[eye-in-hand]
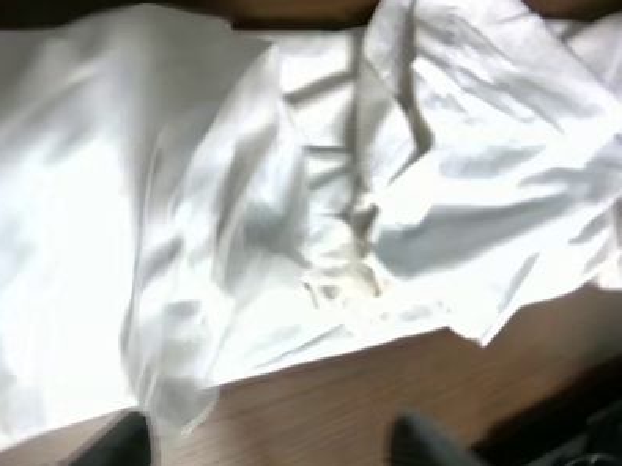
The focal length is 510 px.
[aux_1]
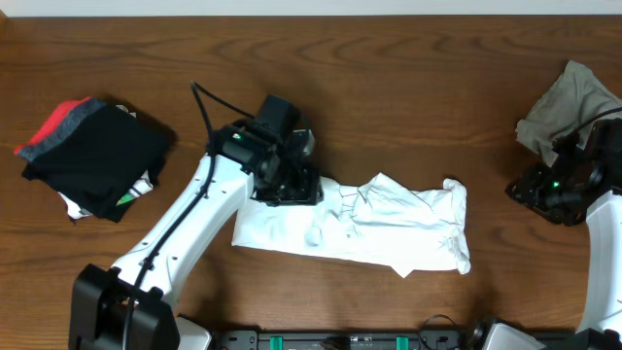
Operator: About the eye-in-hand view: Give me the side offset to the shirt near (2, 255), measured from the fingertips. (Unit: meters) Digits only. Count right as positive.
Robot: -0.082
